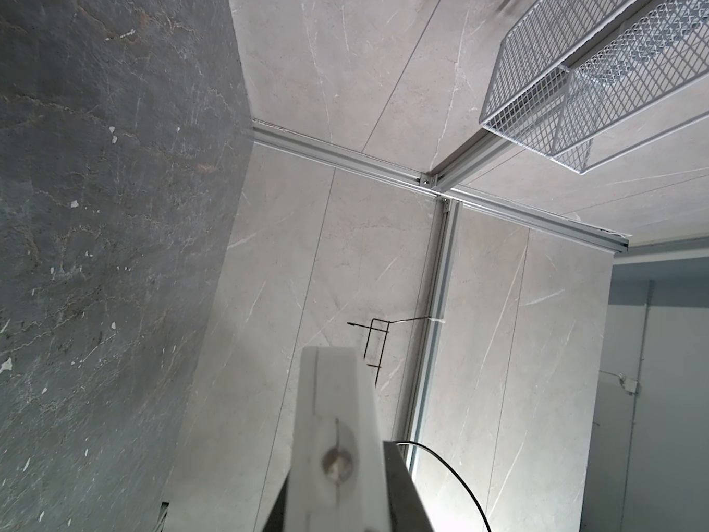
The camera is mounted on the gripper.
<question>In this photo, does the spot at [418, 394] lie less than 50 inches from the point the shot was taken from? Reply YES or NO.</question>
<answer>YES</answer>
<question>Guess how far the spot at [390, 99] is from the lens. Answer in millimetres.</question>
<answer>570 millimetres</answer>
